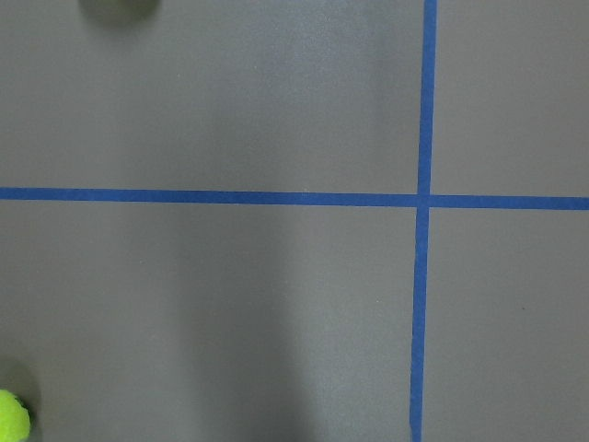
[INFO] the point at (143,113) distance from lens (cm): 35
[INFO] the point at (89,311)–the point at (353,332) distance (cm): 22
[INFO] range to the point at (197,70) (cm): 34
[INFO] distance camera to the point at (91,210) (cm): 35
